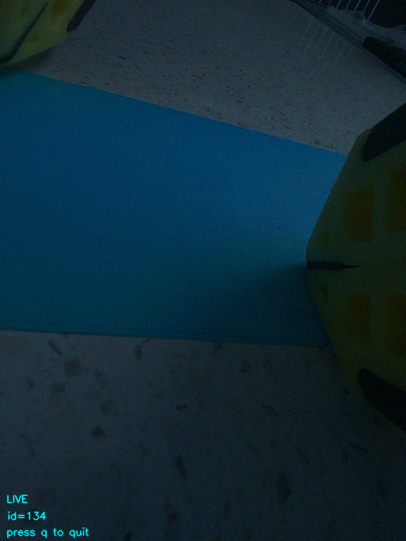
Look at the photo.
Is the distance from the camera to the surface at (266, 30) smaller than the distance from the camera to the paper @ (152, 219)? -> No
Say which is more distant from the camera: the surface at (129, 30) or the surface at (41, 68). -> The surface at (129, 30)
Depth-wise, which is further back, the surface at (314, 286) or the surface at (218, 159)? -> The surface at (218, 159)
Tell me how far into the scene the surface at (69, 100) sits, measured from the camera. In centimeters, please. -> 11.2 centimetres
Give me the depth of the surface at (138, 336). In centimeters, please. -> 6.4 centimetres
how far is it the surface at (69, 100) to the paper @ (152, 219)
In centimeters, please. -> 6.1 centimetres
